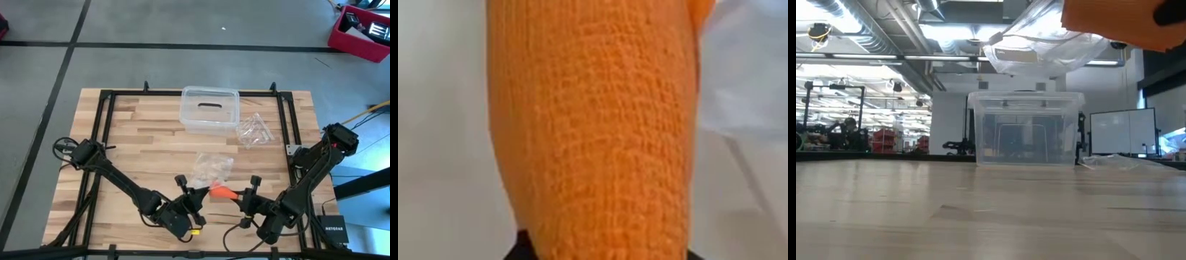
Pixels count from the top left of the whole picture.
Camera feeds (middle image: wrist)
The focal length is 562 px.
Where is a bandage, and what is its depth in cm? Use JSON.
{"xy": [592, 130], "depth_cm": 9.1}
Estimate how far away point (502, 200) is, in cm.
29.5
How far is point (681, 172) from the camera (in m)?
0.094
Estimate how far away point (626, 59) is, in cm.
9.8
